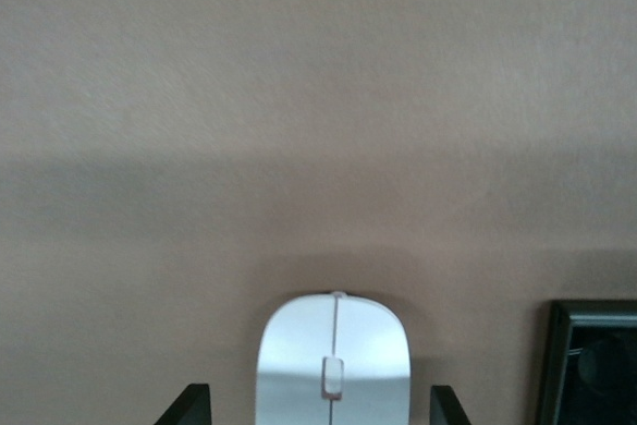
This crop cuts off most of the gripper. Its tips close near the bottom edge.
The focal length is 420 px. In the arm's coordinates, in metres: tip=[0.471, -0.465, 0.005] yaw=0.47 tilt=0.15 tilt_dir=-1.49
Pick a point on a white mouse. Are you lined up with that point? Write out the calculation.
White mouse: at (334, 408)
Where the gripper would land: (319, 413)
Gap right in the image: about 0.007 m
Gap up in the image: about 0.010 m
Image right, in the arm's axes = (cos(yaw), sin(yaw)) = (cos(0.47), sin(0.47)) = (0.892, 0.453)
Image up, in the arm's axes = (-sin(yaw), cos(yaw)) = (-0.453, 0.892)
Move = gap right * image right + gap up * image up = 0.007 * (0.892, 0.453) + 0.010 * (-0.453, 0.892) = (0.002, 0.012) m
New position = tip + move = (0.471, -0.465) + (0.002, 0.012) = (0.473, -0.453) m
Distance to move = sqrt(0.002^2 + 0.012^2) = 0.012 m
Lined up (within 0.02 m)? 0.012 < 0.02, so yes
